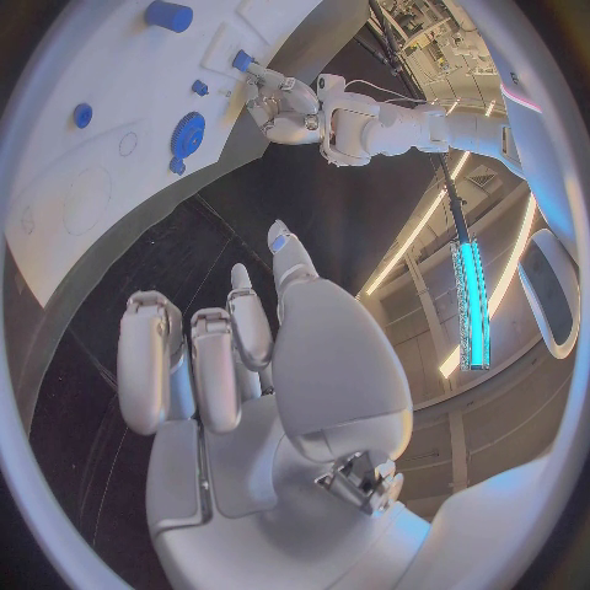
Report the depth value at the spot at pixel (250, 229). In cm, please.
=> 103.4
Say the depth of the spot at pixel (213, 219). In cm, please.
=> 94.9
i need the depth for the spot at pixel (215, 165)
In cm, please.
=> 34.3
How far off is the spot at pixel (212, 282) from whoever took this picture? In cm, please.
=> 84.6
